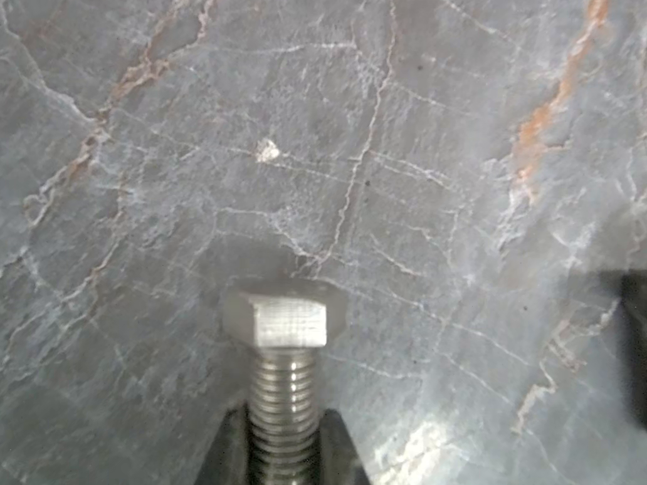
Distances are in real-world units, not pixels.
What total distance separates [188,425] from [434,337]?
0.064m

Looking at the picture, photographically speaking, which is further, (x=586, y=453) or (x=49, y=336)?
(x=586, y=453)

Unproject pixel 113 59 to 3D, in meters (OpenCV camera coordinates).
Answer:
(-0.054, -0.044, 0.099)

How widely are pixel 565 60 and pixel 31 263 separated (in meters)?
0.153

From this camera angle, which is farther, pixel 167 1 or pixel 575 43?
pixel 575 43

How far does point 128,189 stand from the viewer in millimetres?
99

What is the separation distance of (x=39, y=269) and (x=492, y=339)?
0.114 metres

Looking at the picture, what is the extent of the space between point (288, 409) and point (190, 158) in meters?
0.059

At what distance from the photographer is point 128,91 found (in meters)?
0.100

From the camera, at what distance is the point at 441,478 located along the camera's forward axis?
114mm

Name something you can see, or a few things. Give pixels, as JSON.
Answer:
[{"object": "silver hex-head screw", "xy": [283, 358]}]

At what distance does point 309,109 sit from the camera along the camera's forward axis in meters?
0.109

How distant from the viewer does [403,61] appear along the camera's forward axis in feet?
0.378

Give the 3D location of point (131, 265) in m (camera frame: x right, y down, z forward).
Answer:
(-0.047, 0.005, 0.099)

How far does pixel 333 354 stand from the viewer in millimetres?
109

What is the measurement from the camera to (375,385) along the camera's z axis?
0.365 feet

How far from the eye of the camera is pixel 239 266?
0.105 metres
